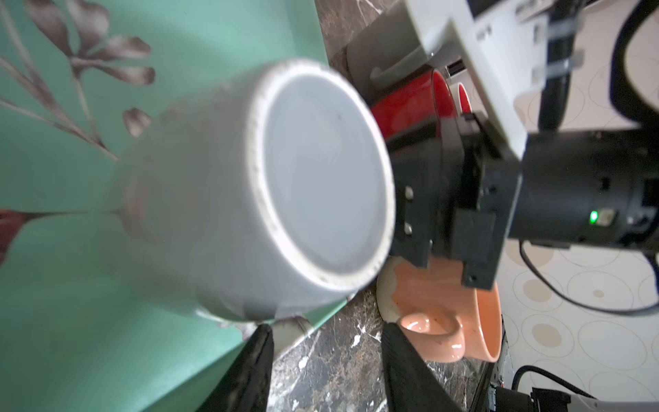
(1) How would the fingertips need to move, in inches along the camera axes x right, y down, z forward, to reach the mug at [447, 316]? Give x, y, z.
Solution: (3.8, 1.2, 3.4)
